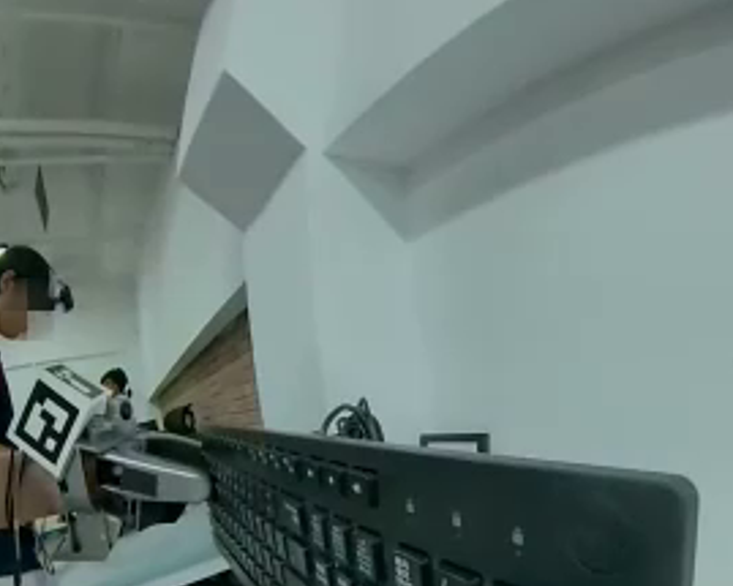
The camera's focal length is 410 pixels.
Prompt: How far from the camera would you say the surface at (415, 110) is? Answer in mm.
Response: 695

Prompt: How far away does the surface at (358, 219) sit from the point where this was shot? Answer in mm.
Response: 820

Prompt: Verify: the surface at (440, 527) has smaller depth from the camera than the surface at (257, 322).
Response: Yes

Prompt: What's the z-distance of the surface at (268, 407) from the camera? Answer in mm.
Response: 962

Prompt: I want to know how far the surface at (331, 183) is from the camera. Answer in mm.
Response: 813

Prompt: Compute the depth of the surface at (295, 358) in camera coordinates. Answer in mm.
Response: 806

